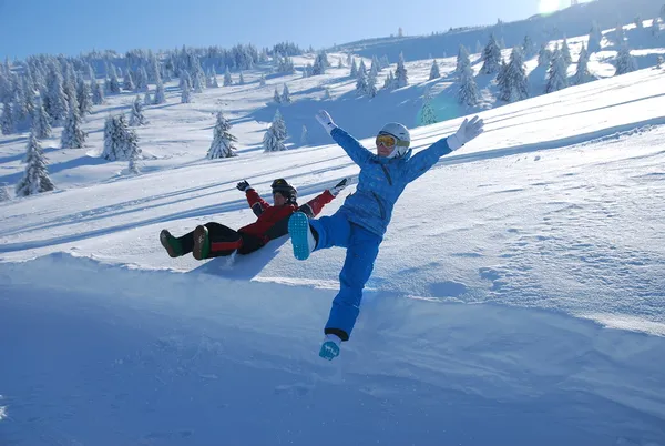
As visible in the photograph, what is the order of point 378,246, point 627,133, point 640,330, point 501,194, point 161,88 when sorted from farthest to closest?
point 161,88, point 627,133, point 501,194, point 378,246, point 640,330

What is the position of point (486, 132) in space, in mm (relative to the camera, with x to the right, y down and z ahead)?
(3380, -1989, 9164)

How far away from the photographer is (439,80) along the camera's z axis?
206ft

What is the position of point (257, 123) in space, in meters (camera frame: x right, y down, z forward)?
(-11.58, -15.36, 64.44)

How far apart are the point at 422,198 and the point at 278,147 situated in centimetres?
3592

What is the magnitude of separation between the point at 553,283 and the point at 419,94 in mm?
60416

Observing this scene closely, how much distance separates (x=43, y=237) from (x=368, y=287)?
209 inches

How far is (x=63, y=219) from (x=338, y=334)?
6891mm

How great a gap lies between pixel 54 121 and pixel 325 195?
72816 mm

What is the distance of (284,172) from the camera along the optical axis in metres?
9.16

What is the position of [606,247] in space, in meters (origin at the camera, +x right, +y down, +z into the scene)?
(1.87, 0.17, 2.84)

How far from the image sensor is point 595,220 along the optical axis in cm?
326

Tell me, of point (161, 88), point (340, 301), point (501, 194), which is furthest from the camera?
point (161, 88)

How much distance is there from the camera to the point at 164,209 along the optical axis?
7000mm

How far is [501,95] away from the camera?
46.9m

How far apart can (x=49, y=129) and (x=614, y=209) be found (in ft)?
209

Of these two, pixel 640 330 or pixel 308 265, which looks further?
pixel 308 265

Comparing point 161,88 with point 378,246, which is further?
point 161,88

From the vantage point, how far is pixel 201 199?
734 cm

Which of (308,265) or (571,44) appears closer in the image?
(308,265)

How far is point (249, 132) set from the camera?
5797 centimetres

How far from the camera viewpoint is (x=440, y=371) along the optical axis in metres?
2.66

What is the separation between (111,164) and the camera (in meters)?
36.8
